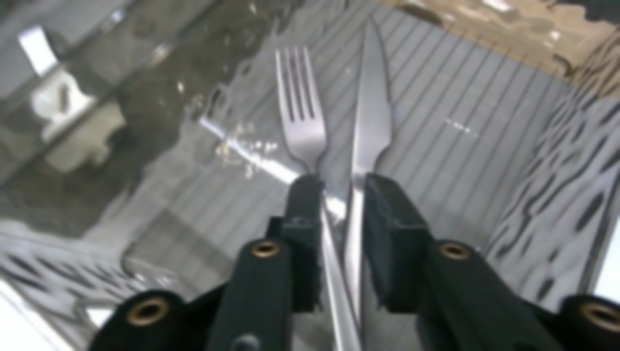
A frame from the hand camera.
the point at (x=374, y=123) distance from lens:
18 cm
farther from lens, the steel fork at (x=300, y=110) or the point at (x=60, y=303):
The steel fork at (x=300, y=110)
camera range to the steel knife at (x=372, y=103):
19 cm
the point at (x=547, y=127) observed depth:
18 cm
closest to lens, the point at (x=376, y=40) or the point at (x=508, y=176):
The point at (x=508, y=176)
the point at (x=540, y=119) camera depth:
19 cm
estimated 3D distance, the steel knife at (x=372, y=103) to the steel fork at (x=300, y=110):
4 cm
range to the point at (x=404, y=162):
18 cm
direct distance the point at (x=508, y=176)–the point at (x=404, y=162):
6 cm
